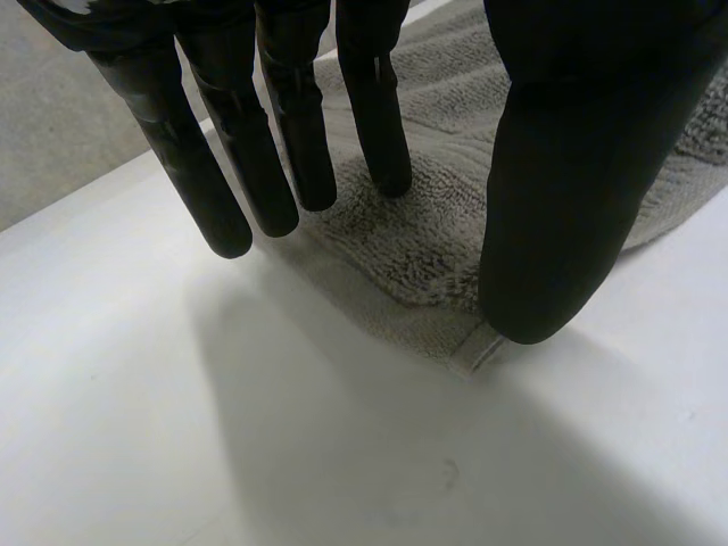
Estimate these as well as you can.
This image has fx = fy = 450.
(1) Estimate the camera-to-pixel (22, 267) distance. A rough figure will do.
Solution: 353 millimetres.
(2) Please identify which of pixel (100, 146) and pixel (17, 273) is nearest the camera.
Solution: Pixel (17, 273) is nearer.
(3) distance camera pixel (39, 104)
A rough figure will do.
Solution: That's 484 millimetres.
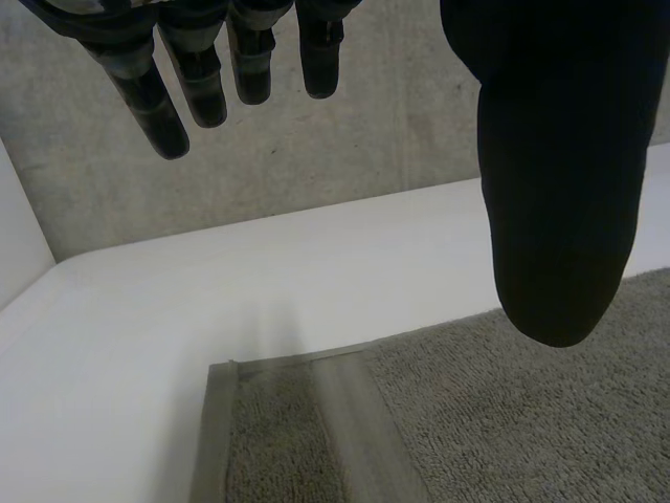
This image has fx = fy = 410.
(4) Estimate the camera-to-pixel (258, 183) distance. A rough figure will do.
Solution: 646 millimetres.
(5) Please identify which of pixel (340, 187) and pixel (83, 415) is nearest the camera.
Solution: Pixel (83, 415) is nearer.
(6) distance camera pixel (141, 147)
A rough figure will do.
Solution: That's 595 millimetres.
